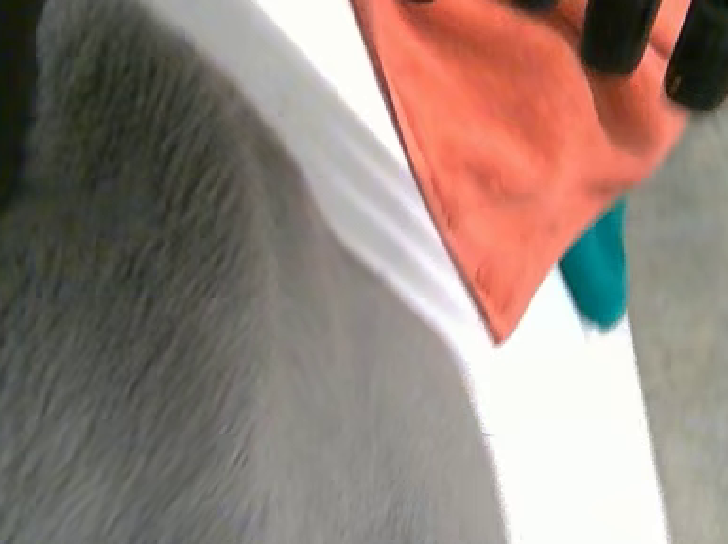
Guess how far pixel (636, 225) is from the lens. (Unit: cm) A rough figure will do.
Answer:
80 centimeters, roughly.
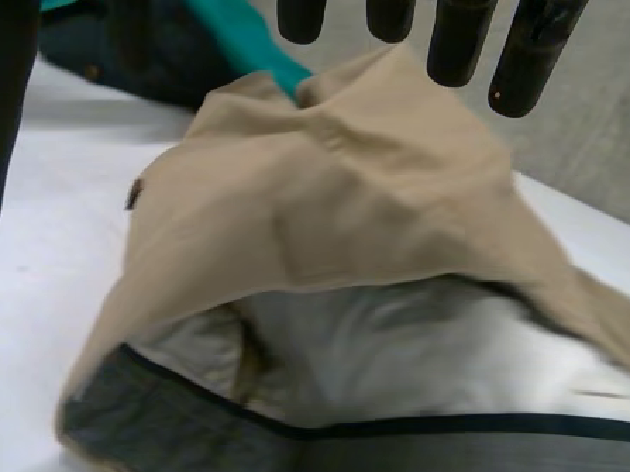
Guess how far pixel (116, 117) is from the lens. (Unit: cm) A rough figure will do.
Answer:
44 centimeters, roughly.
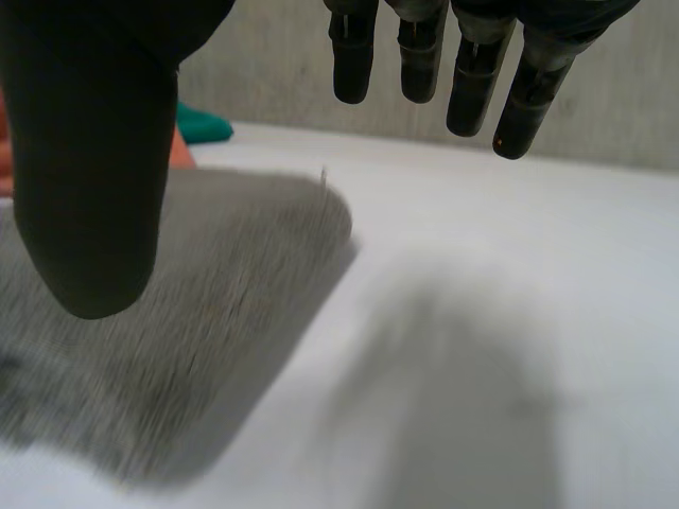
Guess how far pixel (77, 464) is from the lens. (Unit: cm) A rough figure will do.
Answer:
15 centimeters, roughly.
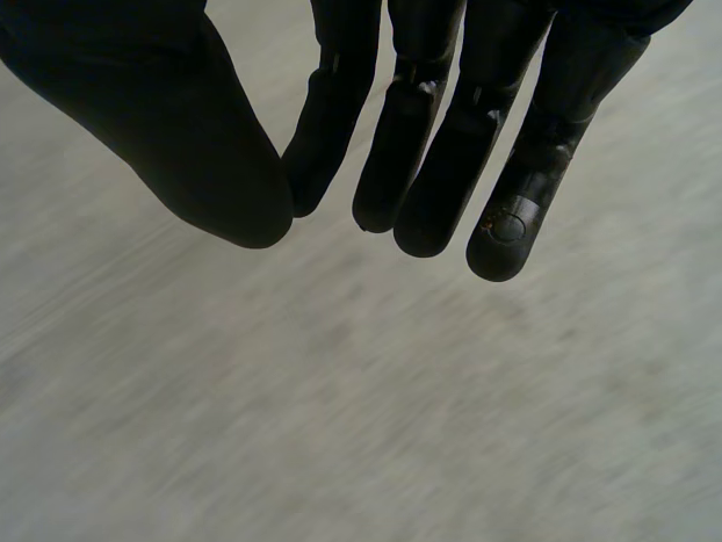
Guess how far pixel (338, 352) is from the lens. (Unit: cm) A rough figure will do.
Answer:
49 centimeters, roughly.
